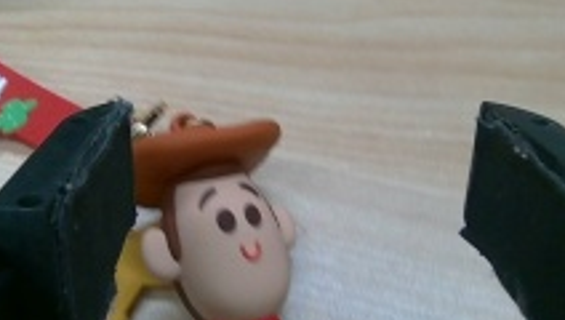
Relative to the camera, is the spot at pixel column 78, row 270 nearer than the spot at pixel column 169, row 22? Yes or no? Answer: Yes
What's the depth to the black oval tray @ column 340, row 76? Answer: Not in this picture
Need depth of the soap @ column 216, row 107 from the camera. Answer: Soap not visible
